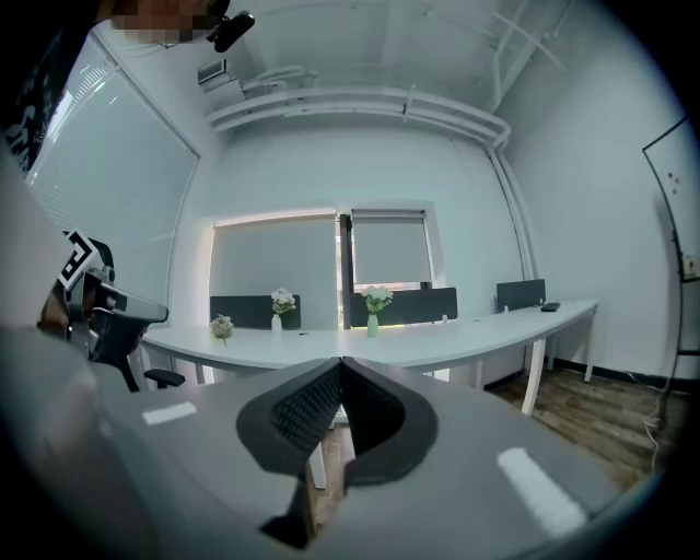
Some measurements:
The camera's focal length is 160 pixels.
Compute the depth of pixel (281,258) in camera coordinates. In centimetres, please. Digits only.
134.3

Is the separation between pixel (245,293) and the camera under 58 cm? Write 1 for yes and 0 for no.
0

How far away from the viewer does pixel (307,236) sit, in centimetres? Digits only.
137.3

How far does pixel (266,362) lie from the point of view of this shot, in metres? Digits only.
0.514

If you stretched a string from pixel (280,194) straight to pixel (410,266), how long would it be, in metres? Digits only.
1.307

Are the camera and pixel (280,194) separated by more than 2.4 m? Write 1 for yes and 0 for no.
0

